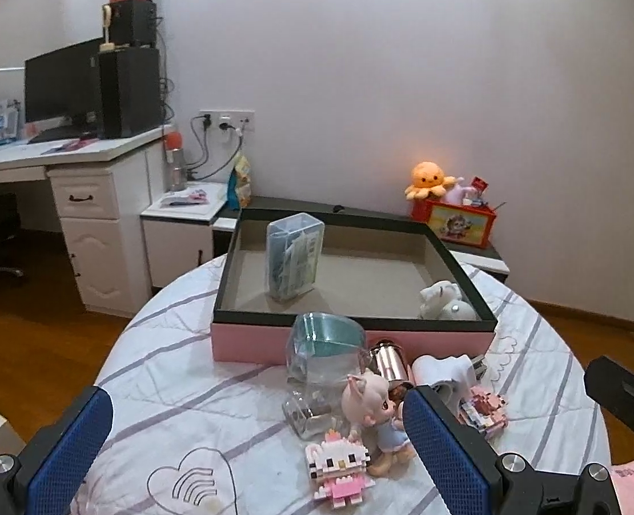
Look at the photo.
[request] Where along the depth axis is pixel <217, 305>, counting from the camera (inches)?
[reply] 11.8 in.
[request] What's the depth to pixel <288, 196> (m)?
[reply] 1.577 m.
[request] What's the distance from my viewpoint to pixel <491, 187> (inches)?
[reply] 58.2 in.
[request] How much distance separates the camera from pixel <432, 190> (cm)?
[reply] 131.6 cm.
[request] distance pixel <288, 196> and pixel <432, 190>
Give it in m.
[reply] 0.637 m.
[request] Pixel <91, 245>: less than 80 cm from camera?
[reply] No.
